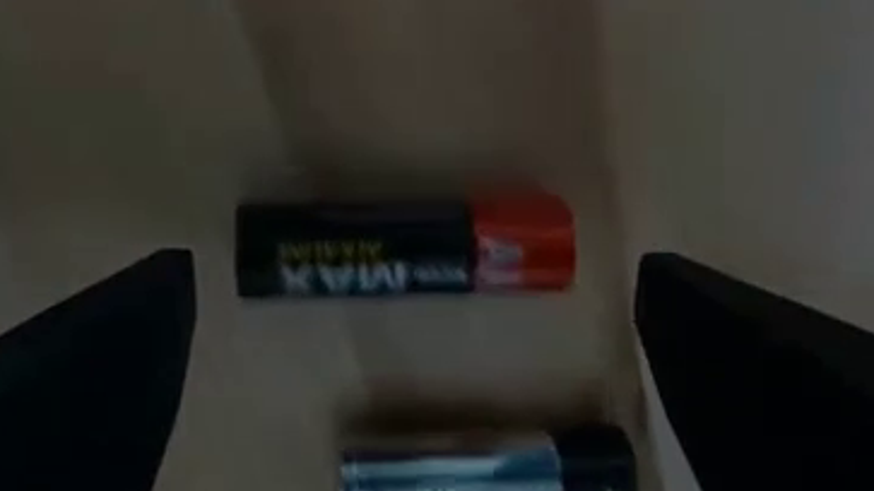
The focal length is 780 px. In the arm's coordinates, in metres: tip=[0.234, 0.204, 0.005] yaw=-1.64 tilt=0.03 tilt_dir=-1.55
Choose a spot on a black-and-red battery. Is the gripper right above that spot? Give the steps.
Black-and-red battery: pixel (403, 246)
Spot straight below the gripper: (422, 270)
Offset right in the image ≈ -0.002 m
Offset up in the image ≈ 0.003 m
Image right, in the arm's axes = (cos(yaw), sin(yaw)) = (cos(-1.64), sin(-1.64)) = (-0.069, -0.998)
Image up, in the arm's axes = (-sin(yaw), cos(yaw)) = (0.998, -0.069)
Move = offset right × image right + offset up × image up = -0.002 × (-0.069, -0.998) + 0.003 × (0.998, -0.069) = (0.003, 0.002) m
Target = tip + move = (0.234, 0.204) + (0.003, 0.002) = (0.237, 0.206) m
Distance to move = √(0.003² + 0.002²) = 0.004 m
Lined up (within 0.02 m)? 0.004 < 0.02, so yes
